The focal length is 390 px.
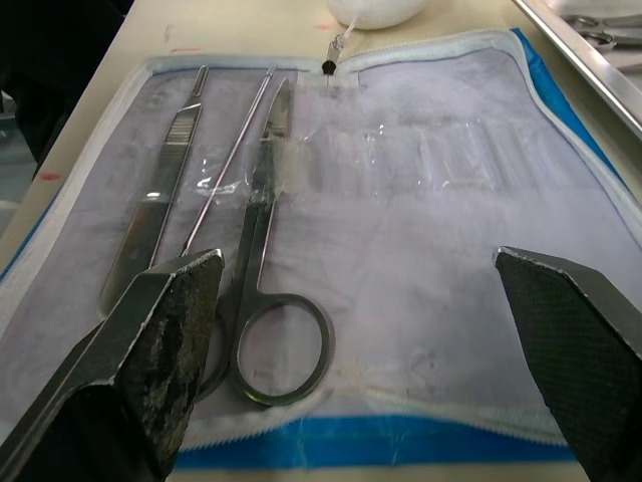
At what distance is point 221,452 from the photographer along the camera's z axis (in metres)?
0.079

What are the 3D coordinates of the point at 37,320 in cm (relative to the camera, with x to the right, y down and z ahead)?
(-7.3, 2.1, 9.8)

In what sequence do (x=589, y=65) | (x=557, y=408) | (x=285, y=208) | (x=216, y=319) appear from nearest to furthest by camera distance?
(x=557, y=408)
(x=216, y=319)
(x=285, y=208)
(x=589, y=65)

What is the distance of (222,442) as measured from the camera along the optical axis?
0.080 metres

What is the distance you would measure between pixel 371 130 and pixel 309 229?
53mm

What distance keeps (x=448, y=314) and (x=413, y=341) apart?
0.012 metres

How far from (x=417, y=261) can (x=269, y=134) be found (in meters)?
0.076

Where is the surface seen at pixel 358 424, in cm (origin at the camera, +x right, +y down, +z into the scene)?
(0.8, 3.9, 8.2)

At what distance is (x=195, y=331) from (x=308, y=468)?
3.6 centimetres

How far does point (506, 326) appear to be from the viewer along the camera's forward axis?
0.301 ft

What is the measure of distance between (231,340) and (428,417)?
4.8 cm

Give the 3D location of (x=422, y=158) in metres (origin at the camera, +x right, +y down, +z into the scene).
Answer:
(0.034, -0.027, 0.132)

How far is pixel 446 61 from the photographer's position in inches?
6.90

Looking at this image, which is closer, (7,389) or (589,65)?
(7,389)

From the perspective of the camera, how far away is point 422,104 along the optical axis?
6.15 inches

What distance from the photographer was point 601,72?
0.147m

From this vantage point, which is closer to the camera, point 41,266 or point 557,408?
point 557,408

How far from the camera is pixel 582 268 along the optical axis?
77 millimetres

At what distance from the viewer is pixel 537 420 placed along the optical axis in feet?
0.252

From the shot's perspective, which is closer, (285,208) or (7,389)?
(7,389)

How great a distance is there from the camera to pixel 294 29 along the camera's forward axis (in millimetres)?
225

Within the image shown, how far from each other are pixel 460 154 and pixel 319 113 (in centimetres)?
5.7

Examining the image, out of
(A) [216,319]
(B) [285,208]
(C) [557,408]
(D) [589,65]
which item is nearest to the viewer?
(C) [557,408]
